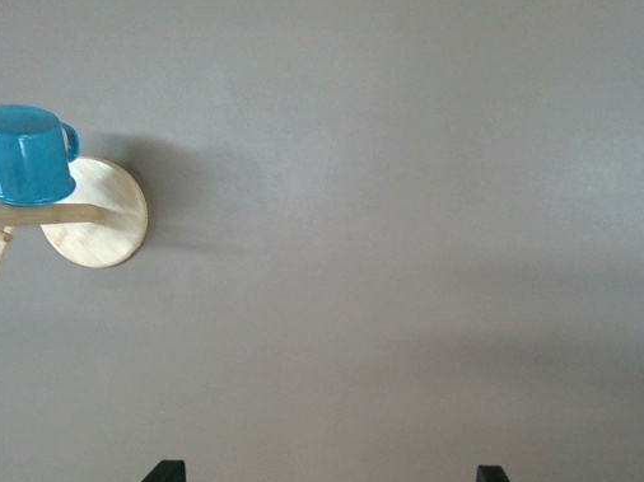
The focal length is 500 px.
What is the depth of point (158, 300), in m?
0.613
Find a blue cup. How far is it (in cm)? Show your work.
Pixel: (26, 151)
Opposite edges: (23, 106), (36, 205)
Size in the image = √((36 − 23)² + (205 − 106)²) = 100 px
True size ≈ 8.9 cm
Distance from the camera = focal length × true size ÷ size in the image = 500 × 8.9 ÷ 100 = 44.5 cm
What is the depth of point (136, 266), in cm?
60.6
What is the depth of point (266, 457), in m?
0.650
